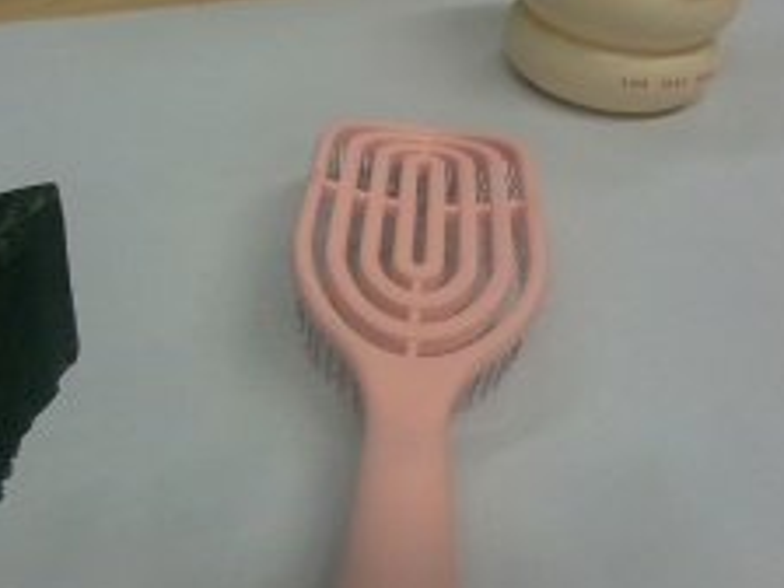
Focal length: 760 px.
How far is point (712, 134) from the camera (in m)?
0.343
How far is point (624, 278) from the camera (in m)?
0.263
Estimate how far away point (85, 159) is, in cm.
30.1
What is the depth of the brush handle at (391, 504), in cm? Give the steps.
Physical size ≈ 2.0 cm
Endpoints: (355, 504), (449, 504)
Size in the image = 449 - 355 = 94 px
Depth = focal length × physical size / size in the image = 760 × 2.0 / 94 = 16.2 cm
